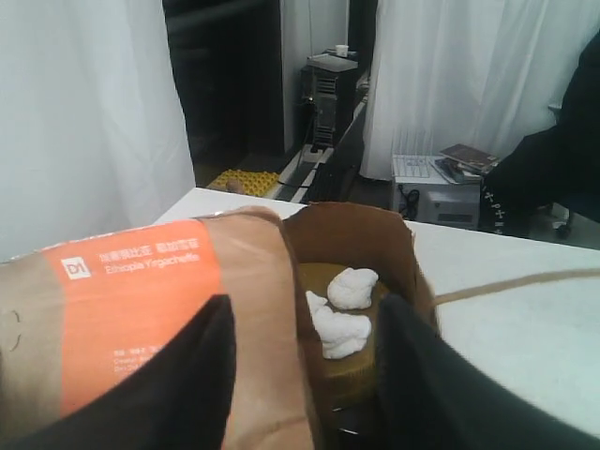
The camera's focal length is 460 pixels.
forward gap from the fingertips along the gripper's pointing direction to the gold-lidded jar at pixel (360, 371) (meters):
0.07
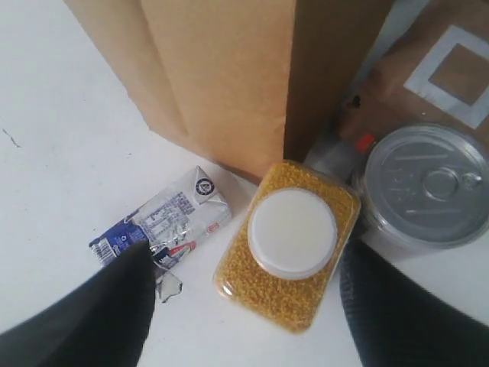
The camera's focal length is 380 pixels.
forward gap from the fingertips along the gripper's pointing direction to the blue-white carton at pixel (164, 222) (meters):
0.15
